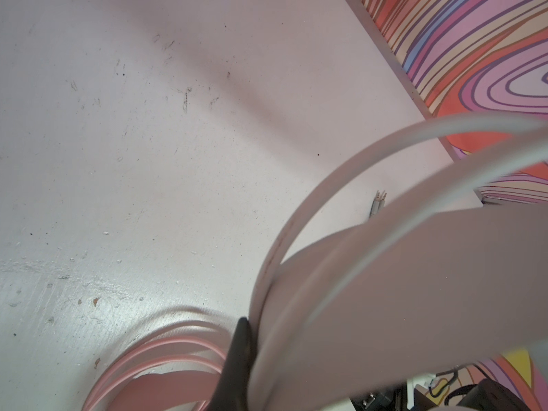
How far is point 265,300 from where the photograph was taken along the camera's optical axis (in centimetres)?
8.9

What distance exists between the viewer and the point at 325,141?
324mm

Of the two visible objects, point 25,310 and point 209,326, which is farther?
point 209,326

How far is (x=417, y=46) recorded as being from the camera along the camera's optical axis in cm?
36.8

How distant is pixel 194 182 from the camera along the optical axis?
0.771 feet

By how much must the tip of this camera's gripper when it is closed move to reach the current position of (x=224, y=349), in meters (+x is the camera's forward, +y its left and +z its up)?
(0.206, 0.058, -0.128)

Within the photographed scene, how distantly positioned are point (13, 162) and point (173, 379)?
244 millimetres

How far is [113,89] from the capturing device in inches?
7.13

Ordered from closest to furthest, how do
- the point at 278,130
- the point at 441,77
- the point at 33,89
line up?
the point at 33,89 → the point at 278,130 → the point at 441,77

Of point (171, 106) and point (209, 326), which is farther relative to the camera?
point (209, 326)

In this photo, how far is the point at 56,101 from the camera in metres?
0.163

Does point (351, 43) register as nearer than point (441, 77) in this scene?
Yes

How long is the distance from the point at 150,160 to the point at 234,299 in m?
0.187

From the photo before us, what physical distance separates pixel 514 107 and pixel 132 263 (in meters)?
0.598

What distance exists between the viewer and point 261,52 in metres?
0.246

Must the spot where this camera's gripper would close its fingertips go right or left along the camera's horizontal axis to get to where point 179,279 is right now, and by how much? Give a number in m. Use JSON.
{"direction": "left", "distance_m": 0.096}

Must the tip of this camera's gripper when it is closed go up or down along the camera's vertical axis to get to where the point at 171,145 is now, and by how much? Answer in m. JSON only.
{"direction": "up", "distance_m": 0.104}

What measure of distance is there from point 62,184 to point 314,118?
0.904 ft

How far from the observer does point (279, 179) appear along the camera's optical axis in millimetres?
294

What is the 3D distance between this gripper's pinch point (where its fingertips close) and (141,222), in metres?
0.174

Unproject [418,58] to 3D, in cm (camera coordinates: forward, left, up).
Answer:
(38.5, -22.9, 22.0)

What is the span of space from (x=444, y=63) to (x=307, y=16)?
24.9 cm

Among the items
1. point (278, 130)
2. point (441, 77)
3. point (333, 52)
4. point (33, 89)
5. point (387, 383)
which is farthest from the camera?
point (441, 77)

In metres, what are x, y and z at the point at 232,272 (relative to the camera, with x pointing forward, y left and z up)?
(0.284, 0.052, -0.078)

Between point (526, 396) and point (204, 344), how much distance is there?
75.3 cm

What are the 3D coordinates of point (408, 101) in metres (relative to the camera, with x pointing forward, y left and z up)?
(0.408, -0.226, 0.165)

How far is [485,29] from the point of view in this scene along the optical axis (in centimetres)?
31.5
